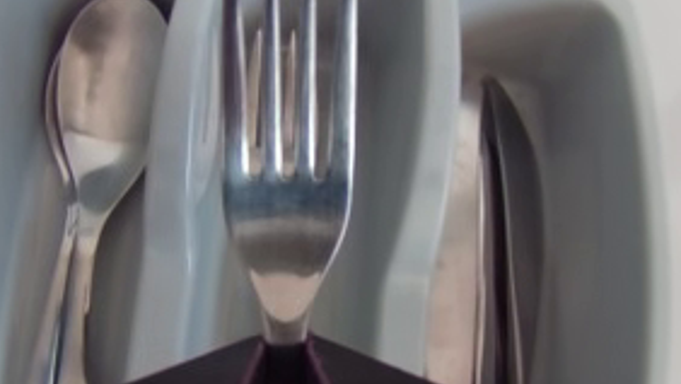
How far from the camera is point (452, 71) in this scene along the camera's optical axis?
137 mm

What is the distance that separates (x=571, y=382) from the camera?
0.146 meters

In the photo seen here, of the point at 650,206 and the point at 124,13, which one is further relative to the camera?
the point at 124,13

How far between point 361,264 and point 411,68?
5.5 cm

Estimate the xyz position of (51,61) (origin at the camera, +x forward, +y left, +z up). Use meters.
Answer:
(0.160, 0.094, 0.044)

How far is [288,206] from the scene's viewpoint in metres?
0.084

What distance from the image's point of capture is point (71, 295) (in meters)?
0.150

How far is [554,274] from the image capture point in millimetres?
168

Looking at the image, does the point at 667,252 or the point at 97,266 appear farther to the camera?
the point at 97,266

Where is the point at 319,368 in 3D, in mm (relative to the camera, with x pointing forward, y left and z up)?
(72, 3, -24)

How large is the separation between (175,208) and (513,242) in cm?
10.7

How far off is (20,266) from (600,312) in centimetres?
17.5

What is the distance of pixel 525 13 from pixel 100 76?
133 millimetres

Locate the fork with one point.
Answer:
[286,158]

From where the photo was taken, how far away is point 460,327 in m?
0.167

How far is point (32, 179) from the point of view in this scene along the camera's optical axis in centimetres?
15.9

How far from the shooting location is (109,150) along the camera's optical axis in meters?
0.156
